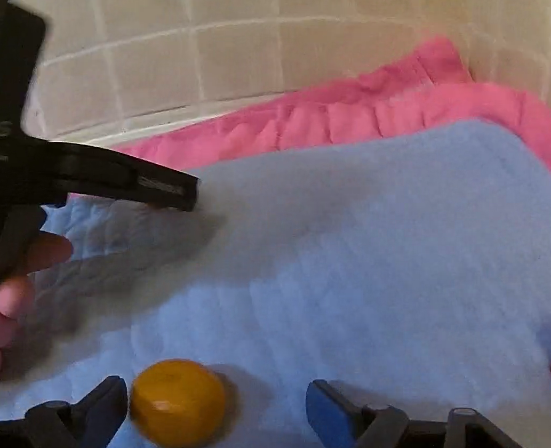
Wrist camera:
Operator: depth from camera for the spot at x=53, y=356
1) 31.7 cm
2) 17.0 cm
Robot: 2) 17.0 cm
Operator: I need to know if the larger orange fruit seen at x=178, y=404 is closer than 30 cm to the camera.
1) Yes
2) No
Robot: 1) Yes
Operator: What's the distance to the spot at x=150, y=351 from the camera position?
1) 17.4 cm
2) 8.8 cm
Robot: 1) 17.4 cm
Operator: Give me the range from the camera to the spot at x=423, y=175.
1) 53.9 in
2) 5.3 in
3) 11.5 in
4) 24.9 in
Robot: 3) 11.5 in
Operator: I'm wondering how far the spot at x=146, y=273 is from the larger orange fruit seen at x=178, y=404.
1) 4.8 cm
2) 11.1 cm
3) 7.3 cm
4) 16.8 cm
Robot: 2) 11.1 cm
